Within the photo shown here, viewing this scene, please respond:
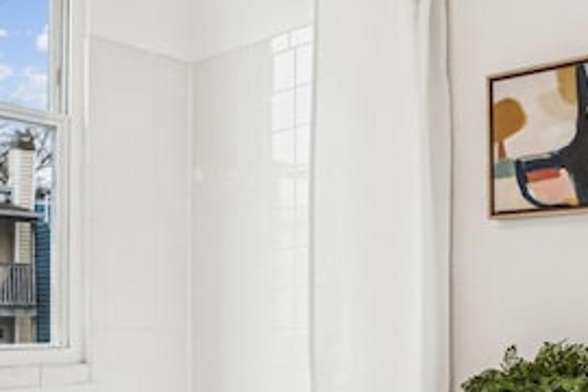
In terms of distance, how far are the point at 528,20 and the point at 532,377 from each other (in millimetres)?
817

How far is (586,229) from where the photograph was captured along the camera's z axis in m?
1.74

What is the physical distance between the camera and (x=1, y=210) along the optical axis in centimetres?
244

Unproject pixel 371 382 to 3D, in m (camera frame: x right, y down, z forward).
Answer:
(0.17, 0.42, 1.81)

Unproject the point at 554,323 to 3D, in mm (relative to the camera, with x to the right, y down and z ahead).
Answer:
(578, 283, 1777)

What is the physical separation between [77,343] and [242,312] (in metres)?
0.50

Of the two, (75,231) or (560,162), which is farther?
(75,231)

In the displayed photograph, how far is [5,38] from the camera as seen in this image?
2.51m

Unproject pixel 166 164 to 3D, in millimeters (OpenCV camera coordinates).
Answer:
(-412, -98, 2762)

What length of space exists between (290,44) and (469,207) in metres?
0.85

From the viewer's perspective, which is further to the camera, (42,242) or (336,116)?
(42,242)

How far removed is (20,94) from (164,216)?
1.85 ft

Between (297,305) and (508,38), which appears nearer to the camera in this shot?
(508,38)

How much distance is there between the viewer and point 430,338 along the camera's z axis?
6.10 feet

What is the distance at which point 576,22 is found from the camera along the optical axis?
180 cm

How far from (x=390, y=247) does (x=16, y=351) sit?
119cm

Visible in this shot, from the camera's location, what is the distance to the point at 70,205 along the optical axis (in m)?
2.55

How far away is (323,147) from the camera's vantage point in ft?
6.09

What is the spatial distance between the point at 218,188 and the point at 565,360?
1.40 m

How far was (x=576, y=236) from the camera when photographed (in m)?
1.76

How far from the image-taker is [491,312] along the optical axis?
1896mm
